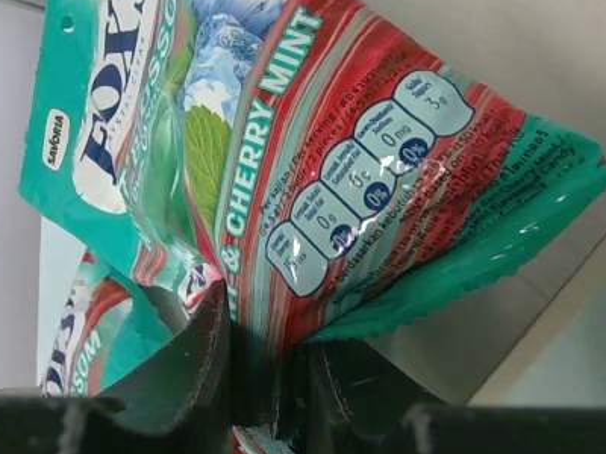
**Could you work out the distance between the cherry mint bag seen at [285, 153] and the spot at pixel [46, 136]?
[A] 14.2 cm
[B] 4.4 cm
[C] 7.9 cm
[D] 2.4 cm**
A

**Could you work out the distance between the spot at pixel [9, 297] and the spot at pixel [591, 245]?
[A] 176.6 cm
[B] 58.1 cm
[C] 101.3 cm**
B

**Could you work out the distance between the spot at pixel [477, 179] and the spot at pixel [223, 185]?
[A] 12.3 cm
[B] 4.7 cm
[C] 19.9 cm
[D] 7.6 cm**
B

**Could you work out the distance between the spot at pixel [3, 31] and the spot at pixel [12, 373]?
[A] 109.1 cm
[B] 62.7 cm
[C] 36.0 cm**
C

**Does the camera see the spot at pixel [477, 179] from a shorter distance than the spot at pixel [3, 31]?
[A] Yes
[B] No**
A

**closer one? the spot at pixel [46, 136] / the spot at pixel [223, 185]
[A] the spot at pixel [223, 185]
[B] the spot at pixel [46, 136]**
A

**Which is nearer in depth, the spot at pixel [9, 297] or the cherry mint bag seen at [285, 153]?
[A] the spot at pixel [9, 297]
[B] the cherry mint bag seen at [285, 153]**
B

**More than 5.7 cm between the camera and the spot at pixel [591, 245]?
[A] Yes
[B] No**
A

